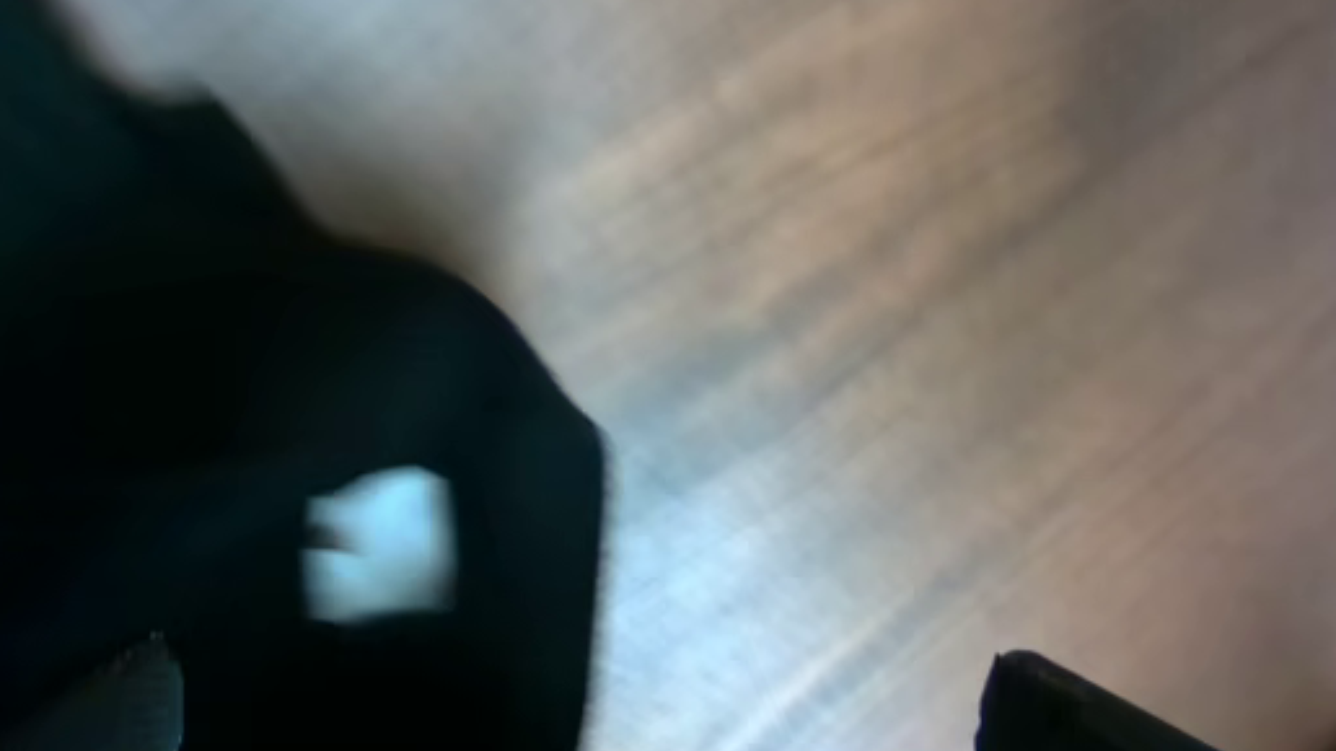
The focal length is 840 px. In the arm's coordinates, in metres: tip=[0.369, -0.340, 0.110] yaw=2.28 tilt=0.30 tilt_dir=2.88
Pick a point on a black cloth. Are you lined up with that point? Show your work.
Black cloth: pixel (91, 358)
Spot straight below the gripper: (466, 397)
Offset right in the picture ≈ -0.078 m
Offset up in the picture ≈ 0.013 m
Picture right, in the arm's axes = (cos(yaw), sin(yaw)) = (cos(2.28), sin(2.28)) = (-0.651, 0.759)
Picture up, in the arm's axes = (-sin(yaw), cos(yaw)) = (-0.759, -0.651)
Move = offset right * picture right + offset up * picture up = -0.078 * (-0.651, 0.759) + 0.013 * (-0.759, -0.651) = (0.041, -0.068) m
Target = tip + move = (0.369, -0.340) + (0.041, -0.068) = (0.410, -0.408) m
Length of the move = sqrt(0.041^2 + (-0.068)^2) = 0.079 m
Lined up (within 0.02 m)? 0.079 >= 0.02, so no
